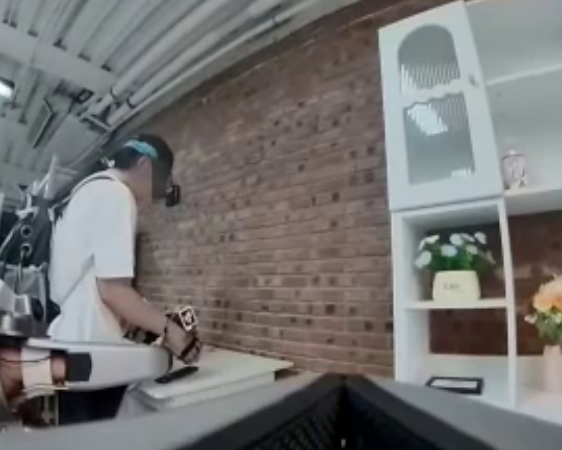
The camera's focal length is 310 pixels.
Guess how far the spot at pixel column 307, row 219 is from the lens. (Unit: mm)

The depth is 1391 mm.

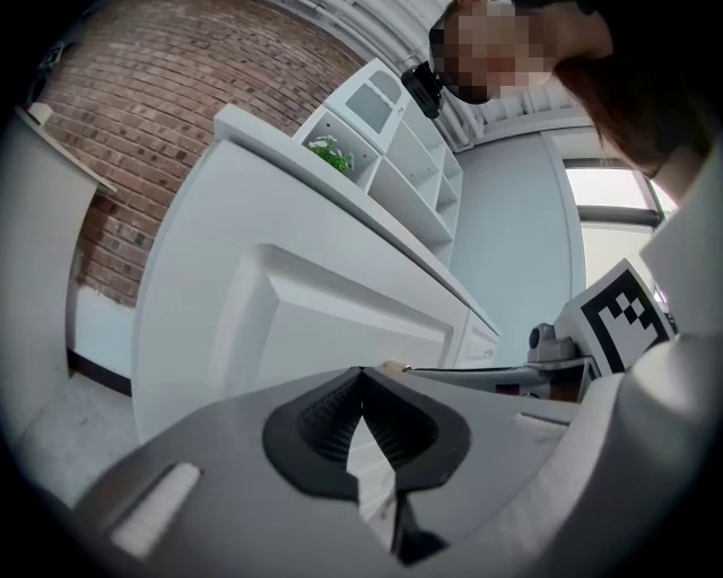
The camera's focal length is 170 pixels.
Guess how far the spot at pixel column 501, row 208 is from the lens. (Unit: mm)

The depth is 1080 mm.

